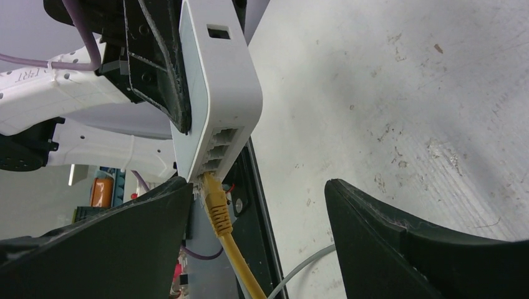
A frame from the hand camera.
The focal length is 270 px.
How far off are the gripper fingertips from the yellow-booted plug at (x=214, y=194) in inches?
0.9 inches.

